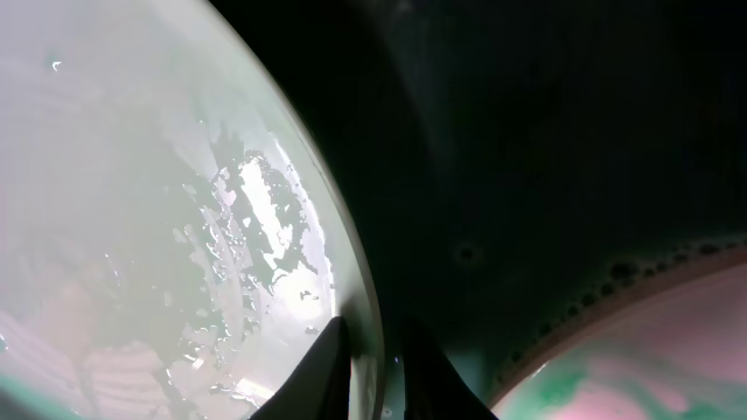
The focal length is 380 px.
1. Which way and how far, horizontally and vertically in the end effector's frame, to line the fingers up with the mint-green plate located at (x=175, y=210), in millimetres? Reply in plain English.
In the gripper's own frame, pointing the fingers straight at the mint-green plate located at (x=175, y=210) calls for a shift of 55 millimetres to the left and 26 millimetres up.
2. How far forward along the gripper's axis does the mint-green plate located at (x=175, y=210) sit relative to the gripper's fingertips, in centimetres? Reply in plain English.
Moving straight along its axis, the tool tip reaches the level of the mint-green plate located at (x=175, y=210) after 2.5 centimetres.
